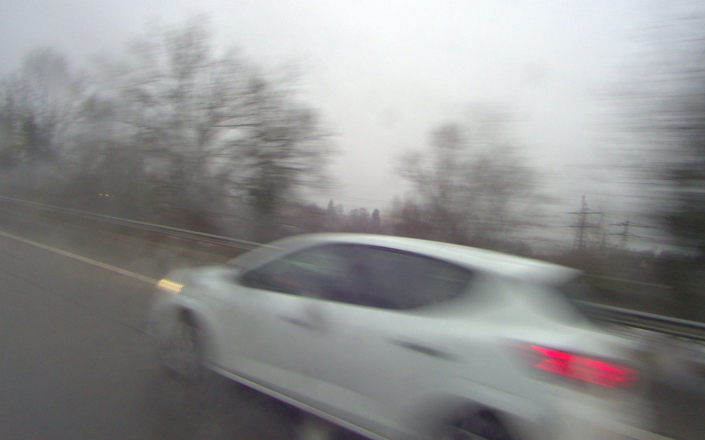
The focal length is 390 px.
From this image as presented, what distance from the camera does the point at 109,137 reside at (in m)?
27.8

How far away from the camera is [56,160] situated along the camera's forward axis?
32.9 m

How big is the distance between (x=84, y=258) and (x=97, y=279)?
2.90 m

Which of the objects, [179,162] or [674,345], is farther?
[179,162]

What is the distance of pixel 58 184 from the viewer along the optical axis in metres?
31.8

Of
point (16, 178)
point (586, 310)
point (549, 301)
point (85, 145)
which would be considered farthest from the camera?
point (16, 178)

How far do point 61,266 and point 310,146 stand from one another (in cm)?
1405

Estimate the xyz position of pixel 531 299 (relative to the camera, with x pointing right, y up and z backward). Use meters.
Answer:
(1.04, -0.45, -2.23)

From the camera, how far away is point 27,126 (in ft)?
109

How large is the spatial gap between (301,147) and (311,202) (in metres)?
3.14

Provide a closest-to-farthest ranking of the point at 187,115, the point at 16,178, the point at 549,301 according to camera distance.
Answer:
the point at 549,301 < the point at 187,115 < the point at 16,178

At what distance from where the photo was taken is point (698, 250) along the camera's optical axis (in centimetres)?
993

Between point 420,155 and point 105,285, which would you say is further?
point 420,155

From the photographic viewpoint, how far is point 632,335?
545 inches

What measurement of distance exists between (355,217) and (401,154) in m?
33.0

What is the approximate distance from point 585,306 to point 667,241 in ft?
36.2

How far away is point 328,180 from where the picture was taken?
20124mm

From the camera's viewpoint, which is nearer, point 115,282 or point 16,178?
point 115,282

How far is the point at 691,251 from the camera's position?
31.3ft

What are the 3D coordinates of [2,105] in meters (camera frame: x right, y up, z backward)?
(-28.08, 8.85, -31.72)

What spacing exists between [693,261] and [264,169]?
16660 millimetres

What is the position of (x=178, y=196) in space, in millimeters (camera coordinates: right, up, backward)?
(-10071, 1300, -22574)

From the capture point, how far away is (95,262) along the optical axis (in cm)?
920
